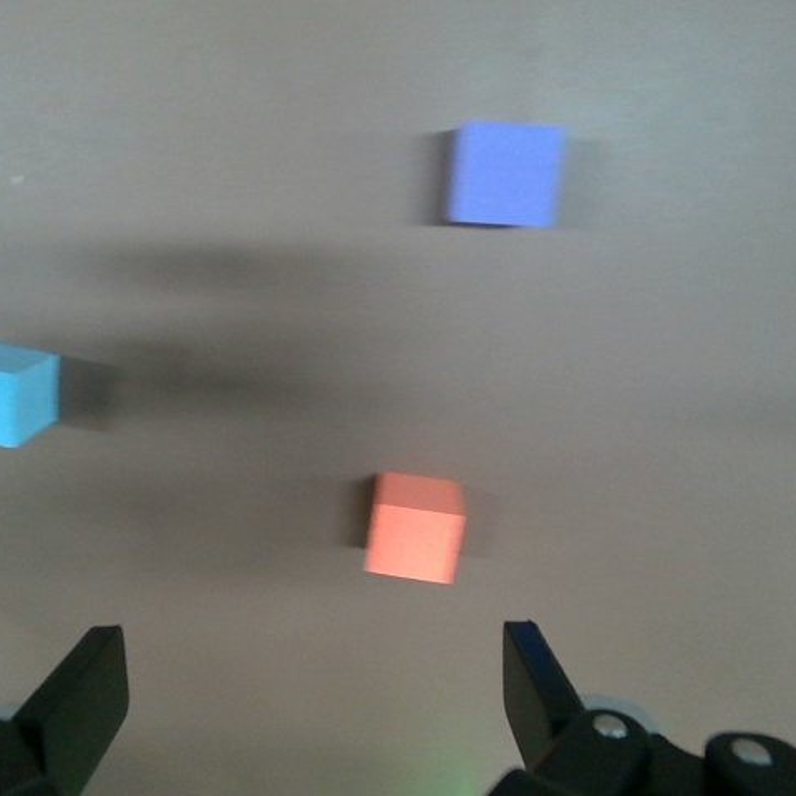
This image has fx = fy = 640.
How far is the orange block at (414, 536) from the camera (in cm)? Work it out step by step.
Actual size ≈ 8.2 cm
Endpoints: (409, 577), (423, 476)
Apparent size = √((423 − 409)² + (577 − 476)²) = 102 px
Distance from the camera = focal length × actual size / apparent size = 640 × 8.2 / 102 = 51.5 cm
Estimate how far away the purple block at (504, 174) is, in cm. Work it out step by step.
Actual size ≈ 6.1 cm
Endpoints: (501, 226), (507, 124)
Apparent size = √((507 − 501)² + (226 − 124)²) = 102 px
Distance from the camera = focal length × actual size / apparent size = 640 × 6.1 / 102 = 38.3 cm
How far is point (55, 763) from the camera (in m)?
0.12
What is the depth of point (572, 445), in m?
0.51
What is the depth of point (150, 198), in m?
0.47
